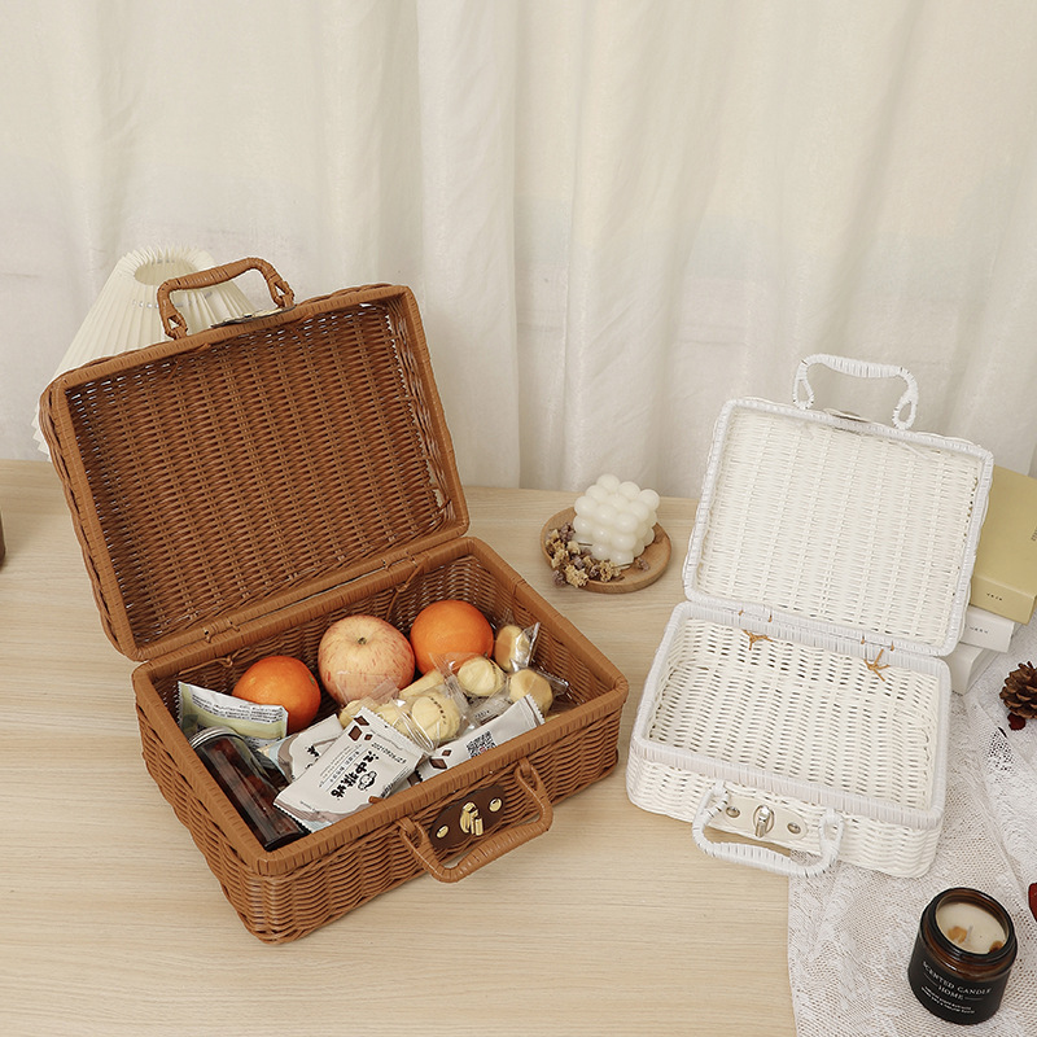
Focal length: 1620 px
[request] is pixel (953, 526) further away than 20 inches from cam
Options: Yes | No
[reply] Yes
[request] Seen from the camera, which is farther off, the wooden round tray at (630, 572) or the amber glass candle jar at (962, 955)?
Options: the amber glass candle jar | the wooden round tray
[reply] the wooden round tray
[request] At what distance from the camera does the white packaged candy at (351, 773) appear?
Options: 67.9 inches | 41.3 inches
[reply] 41.3 inches
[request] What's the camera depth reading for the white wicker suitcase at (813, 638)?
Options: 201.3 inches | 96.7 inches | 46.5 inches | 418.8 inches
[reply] 46.5 inches
